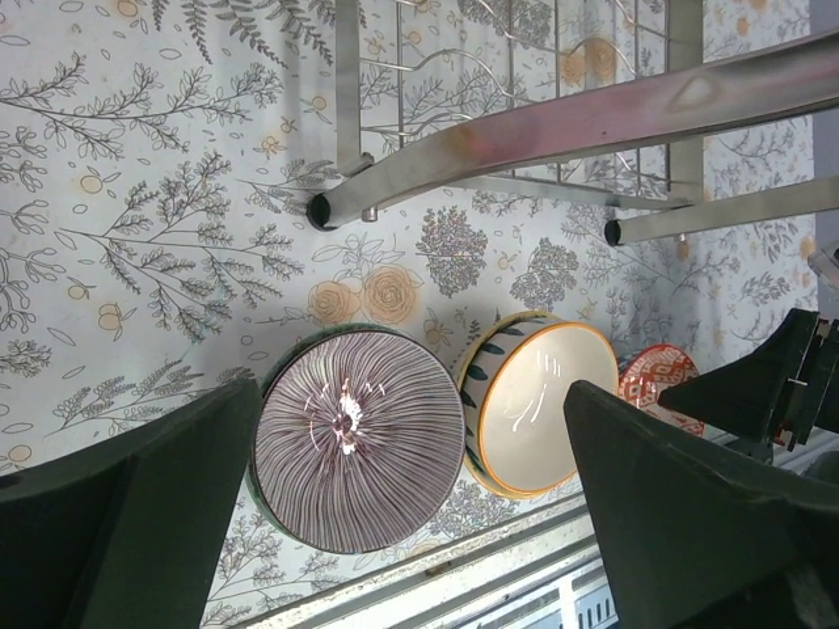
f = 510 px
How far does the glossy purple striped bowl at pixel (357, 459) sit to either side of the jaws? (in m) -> left by 0.034 m
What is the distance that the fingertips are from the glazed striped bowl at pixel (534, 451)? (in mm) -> 223 mm
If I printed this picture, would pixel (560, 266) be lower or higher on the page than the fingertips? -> higher
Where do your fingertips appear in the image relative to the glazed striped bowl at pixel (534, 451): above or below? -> above
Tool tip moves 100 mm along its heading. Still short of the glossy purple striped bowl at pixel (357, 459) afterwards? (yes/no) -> no
